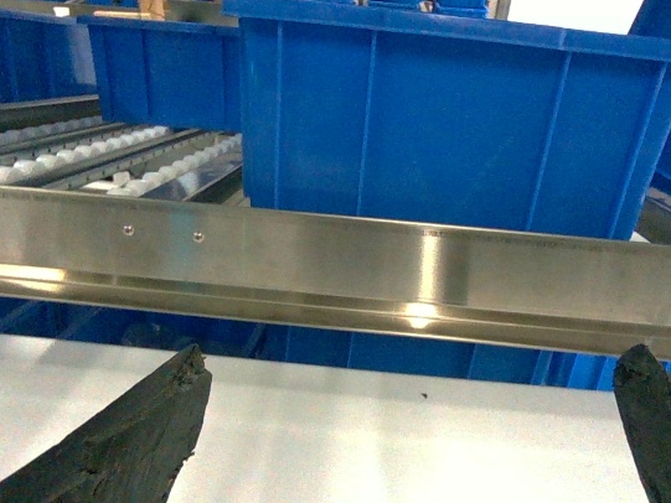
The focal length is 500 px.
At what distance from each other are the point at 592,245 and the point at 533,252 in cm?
4.3

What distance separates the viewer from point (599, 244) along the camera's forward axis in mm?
362

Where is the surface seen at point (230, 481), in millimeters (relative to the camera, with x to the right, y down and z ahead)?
(-79, 173, 380)

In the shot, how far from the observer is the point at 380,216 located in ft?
1.30

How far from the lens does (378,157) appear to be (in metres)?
0.38

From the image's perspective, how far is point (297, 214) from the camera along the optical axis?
0.38m

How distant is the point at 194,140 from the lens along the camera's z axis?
2.830 ft

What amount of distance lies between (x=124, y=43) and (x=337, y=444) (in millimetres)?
730

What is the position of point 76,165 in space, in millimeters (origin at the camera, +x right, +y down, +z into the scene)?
(-327, -109, 652)

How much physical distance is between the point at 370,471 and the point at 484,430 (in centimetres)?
11.1

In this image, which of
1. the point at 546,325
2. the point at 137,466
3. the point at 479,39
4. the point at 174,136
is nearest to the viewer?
the point at 137,466

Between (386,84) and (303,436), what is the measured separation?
0.29 m

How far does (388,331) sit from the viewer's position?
41.7 centimetres

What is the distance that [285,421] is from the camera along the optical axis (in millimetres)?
430

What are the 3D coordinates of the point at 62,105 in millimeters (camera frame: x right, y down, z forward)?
(-482, -259, 916)

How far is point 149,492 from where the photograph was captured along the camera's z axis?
8.5 centimetres

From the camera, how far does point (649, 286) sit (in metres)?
0.37

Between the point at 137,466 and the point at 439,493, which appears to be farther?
the point at 439,493

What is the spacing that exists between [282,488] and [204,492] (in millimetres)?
56

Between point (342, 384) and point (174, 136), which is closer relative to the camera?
point (342, 384)

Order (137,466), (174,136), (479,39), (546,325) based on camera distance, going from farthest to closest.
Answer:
1. (174,136)
2. (546,325)
3. (479,39)
4. (137,466)

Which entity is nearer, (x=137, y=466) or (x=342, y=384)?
(x=137, y=466)

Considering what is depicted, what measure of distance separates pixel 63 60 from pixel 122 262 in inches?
29.64
